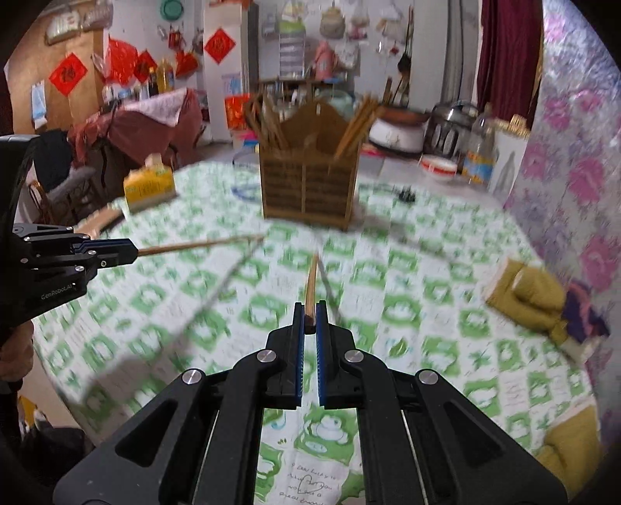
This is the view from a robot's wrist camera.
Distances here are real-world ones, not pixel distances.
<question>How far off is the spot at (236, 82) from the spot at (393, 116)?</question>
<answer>80.2 inches</answer>
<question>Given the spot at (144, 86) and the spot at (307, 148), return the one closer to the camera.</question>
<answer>the spot at (307, 148)</answer>
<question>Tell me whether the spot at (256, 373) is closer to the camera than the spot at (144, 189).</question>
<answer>yes</answer>
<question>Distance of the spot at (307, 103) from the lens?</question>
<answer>12.8 inches</answer>
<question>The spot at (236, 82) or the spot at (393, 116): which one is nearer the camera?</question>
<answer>the spot at (393, 116)</answer>
